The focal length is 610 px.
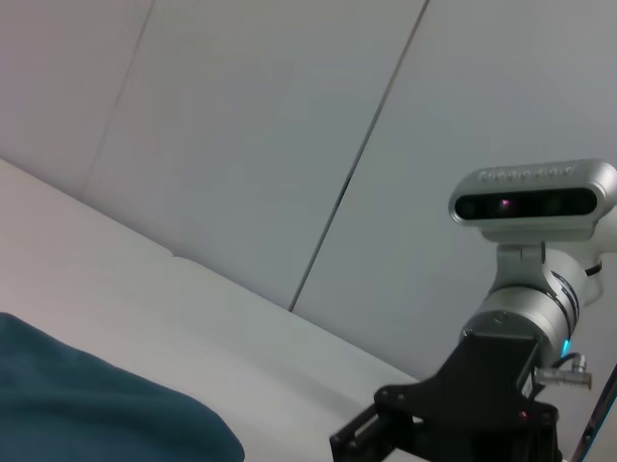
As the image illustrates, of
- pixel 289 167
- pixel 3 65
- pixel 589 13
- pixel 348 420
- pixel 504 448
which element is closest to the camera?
pixel 504 448

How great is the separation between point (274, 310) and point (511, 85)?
426mm

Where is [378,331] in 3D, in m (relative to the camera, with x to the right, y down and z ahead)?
(0.096, 0.138, 0.842)

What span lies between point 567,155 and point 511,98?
9.9 centimetres

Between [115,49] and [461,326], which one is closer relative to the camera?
[461,326]

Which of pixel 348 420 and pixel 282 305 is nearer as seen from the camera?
pixel 348 420

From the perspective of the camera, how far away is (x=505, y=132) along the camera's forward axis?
0.786 m

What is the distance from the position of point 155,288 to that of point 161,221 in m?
0.245

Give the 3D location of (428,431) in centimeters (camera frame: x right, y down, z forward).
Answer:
(6.0, 10.1, 31.0)

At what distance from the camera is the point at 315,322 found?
86.5 centimetres

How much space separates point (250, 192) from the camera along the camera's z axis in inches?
35.19

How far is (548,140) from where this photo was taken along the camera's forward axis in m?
0.772

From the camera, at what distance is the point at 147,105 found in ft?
3.090

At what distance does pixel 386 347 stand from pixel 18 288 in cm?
47.8

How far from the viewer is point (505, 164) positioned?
789 mm

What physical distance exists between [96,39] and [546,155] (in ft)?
2.253

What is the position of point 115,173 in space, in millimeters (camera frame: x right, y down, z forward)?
(-302, -90, 962)

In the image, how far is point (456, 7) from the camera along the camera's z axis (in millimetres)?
804

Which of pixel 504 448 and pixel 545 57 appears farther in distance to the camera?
pixel 545 57

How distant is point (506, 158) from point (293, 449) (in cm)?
48.3

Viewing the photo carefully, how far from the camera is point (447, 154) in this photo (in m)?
0.808

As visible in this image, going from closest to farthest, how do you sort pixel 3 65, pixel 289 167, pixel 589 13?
1. pixel 589 13
2. pixel 289 167
3. pixel 3 65

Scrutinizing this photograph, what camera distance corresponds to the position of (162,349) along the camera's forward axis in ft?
1.809
